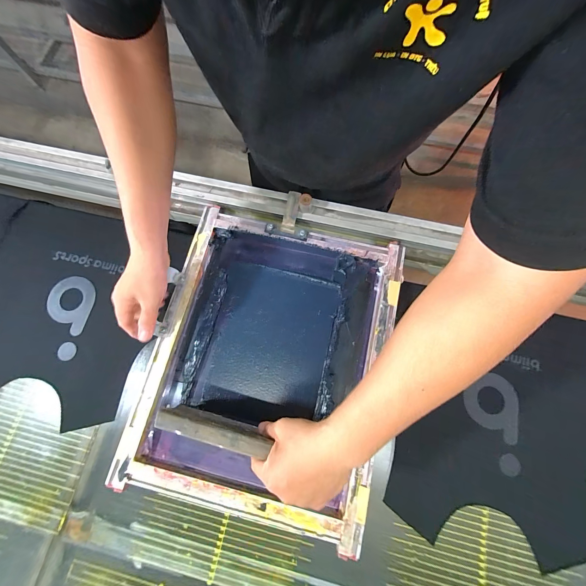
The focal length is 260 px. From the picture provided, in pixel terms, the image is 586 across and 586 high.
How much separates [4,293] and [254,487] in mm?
626

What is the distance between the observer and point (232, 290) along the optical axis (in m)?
0.511

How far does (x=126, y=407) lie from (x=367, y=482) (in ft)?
1.377

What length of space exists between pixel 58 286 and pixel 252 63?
0.550 m

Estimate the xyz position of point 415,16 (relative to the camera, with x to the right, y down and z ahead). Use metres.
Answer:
(0.075, -0.170, 0.162)

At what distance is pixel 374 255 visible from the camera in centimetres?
49.4

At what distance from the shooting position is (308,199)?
49.5 centimetres

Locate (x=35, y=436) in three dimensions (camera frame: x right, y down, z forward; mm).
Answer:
(-446, 248, 458)

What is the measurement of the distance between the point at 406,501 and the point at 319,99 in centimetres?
56.3

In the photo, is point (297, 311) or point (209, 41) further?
point (297, 311)

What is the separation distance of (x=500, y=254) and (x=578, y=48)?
11.0 cm

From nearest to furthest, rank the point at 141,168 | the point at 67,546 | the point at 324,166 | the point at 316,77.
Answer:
1. the point at 316,77
2. the point at 141,168
3. the point at 324,166
4. the point at 67,546

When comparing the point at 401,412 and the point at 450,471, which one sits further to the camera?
the point at 450,471

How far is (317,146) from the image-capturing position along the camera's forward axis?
33.7cm

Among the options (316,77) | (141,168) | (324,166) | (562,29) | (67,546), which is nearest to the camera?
(562,29)

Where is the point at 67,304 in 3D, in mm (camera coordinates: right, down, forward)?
(-439, 22, 515)

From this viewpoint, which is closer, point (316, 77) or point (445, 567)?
point (316, 77)

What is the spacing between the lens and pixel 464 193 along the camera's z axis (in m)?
1.465

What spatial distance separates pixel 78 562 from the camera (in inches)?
16.05

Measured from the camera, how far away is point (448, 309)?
0.215 meters

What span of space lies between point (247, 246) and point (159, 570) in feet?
1.804

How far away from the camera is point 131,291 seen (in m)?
0.390

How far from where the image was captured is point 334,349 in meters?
0.477
